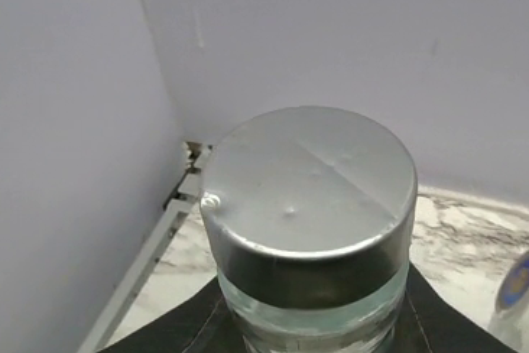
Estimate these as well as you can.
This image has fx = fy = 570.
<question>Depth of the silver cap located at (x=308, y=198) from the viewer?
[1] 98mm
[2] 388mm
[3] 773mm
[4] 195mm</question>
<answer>1</answer>
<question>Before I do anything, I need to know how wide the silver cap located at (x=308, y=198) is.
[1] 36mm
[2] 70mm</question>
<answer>1</answer>
